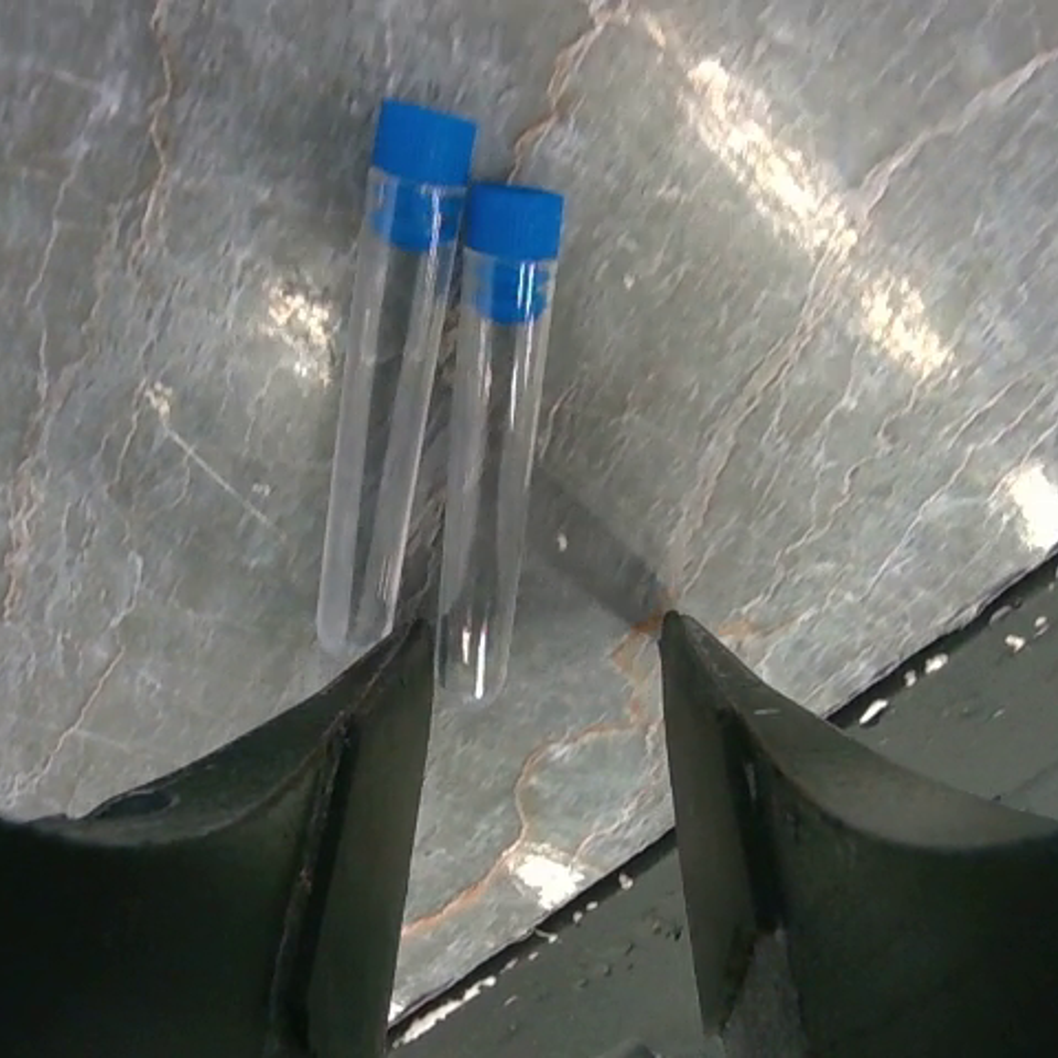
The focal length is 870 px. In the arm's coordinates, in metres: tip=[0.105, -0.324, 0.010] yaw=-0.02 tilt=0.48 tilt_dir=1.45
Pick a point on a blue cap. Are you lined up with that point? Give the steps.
Blue cap: pixel (422, 144)
Where the gripper would land: (544, 631)
Offset right in the picture ≈ -0.016 m
Offset up in the picture ≈ 0.078 m
Picture right, in the arm's axes = (cos(yaw), sin(yaw)) = (cos(-0.02), sin(-0.02)) = (1.000, -0.020)
Picture up, in the arm's axes = (-sin(yaw), cos(yaw)) = (0.020, 1.000)
Move = offset right × picture right + offset up × picture up = -0.016 × (1.000, -0.020) + 0.078 × (0.020, 1.000) = (-0.014, 0.078) m
New position = tip + move = (0.105, -0.324) + (-0.014, 0.078) = (0.091, -0.246) m
Length of the move = √((-0.014)² + 0.078²) = 0.079 m
Lined up (within 0.02 m)? 0.079 ≥ 0.02, so no
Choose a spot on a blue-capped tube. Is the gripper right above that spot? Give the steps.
Blue-capped tube: pixel (510, 221)
Where the gripper would land: (544, 631)
Offset right in the picture ≈ -0.004 m
Offset up in the picture ≈ 0.069 m
Picture right, in the arm's axes = (cos(yaw), sin(yaw)) = (cos(-0.02), sin(-0.02)) = (1.000, -0.020)
Picture up, in the arm's axes = (-sin(yaw), cos(yaw)) = (0.020, 1.000)
Move = offset right × picture right + offset up × picture up = -0.004 × (1.000, -0.020) + 0.069 × (0.020, 1.000) = (-0.003, 0.069) m
New position = tip + move = (0.105, -0.324) + (-0.003, 0.069) = (0.102, -0.255) m
Length of the move = √((-0.003)² + 0.069²) = 0.069 m
Lined up (within 0.02 m)? 0.069 ≥ 0.02, so no
